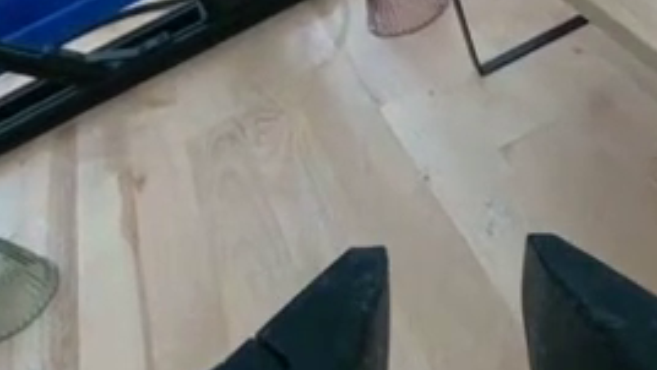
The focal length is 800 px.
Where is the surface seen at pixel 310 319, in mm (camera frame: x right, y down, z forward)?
(-2, 13, 79)

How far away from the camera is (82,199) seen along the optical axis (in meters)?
0.63

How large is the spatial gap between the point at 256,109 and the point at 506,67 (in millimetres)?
200

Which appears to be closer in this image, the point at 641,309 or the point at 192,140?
the point at 641,309

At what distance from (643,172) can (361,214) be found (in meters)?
0.17

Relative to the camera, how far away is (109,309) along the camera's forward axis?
0.52m

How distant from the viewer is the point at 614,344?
0.237ft

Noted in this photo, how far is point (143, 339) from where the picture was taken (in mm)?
486

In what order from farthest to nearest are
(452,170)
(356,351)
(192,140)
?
1. (192,140)
2. (452,170)
3. (356,351)

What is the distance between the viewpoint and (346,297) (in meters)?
0.09

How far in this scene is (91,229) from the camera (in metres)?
0.59

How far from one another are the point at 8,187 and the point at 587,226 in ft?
1.62

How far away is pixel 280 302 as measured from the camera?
461 millimetres

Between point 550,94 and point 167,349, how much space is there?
0.28 meters

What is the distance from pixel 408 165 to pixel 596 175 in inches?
4.73

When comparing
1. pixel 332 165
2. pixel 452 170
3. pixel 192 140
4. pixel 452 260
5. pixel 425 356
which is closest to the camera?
pixel 425 356

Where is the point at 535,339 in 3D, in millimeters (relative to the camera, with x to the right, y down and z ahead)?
(25, 19, 96)

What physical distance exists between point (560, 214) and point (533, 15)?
0.20 m

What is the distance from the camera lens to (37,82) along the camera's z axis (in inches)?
29.87

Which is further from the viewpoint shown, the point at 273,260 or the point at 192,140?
the point at 192,140

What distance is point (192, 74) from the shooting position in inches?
28.07

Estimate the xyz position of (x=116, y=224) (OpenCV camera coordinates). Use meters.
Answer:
(-0.152, 0.028, 0.587)
